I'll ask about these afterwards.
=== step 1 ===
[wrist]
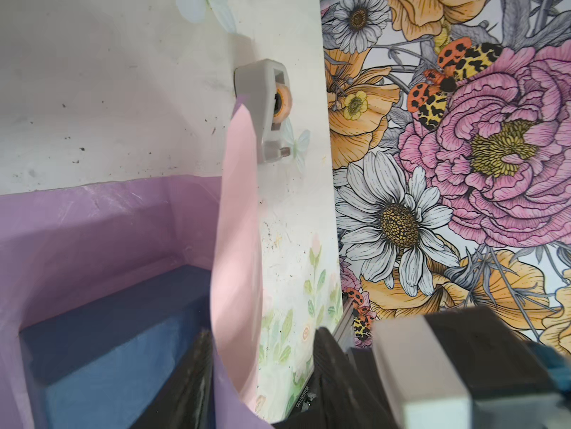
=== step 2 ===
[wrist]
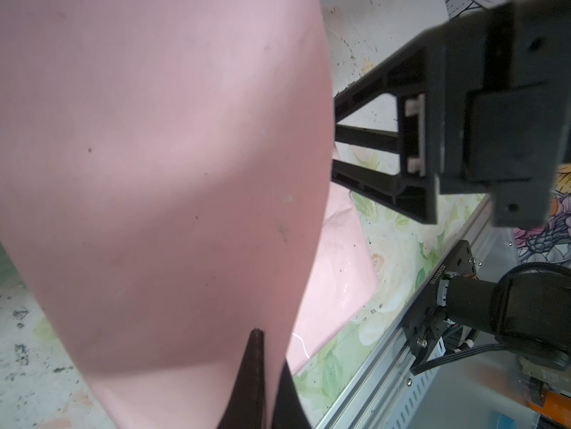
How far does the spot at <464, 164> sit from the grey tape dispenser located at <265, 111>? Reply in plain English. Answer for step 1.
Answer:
The distance separating the grey tape dispenser located at <265, 111> and the spot at <464, 164> is roughly 447 mm.
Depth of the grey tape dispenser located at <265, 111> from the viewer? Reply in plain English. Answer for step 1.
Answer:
The distance from the camera to the grey tape dispenser located at <265, 111> is 290 mm.
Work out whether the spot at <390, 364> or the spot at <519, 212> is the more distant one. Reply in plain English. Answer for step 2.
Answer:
Of the pair the spot at <390, 364> and the spot at <519, 212>, the one farther out is the spot at <390, 364>.
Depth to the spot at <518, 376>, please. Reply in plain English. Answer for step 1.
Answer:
The distance between the lens and the spot at <518, 376> is 83 mm.
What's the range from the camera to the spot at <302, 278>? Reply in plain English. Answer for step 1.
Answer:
Relative to the camera, the spot at <302, 278> sits at a depth of 463 mm.
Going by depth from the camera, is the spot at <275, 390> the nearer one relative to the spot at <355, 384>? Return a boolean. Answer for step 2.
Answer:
true
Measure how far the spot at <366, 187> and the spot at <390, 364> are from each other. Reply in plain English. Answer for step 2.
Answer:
Between the spot at <366, 187> and the spot at <390, 364>, the distance is 296 mm.
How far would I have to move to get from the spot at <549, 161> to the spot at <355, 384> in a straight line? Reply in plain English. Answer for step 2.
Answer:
A string stretched from the spot at <549, 161> to the spot at <355, 384> would measure 287 mm.
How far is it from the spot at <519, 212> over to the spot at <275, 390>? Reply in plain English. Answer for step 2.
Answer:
A straight line from the spot at <519, 212> to the spot at <275, 390> would be 95 mm long.
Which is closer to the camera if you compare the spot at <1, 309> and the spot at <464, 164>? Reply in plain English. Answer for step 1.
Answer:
Comparing how far the spot at <1, 309> and the spot at <464, 164> are from the camera, the nearer is the spot at <1, 309>.
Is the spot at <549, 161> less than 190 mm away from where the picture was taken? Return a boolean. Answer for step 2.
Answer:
true
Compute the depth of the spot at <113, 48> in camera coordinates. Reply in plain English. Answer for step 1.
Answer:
Seen from the camera, the spot at <113, 48> lies at a depth of 180 mm.
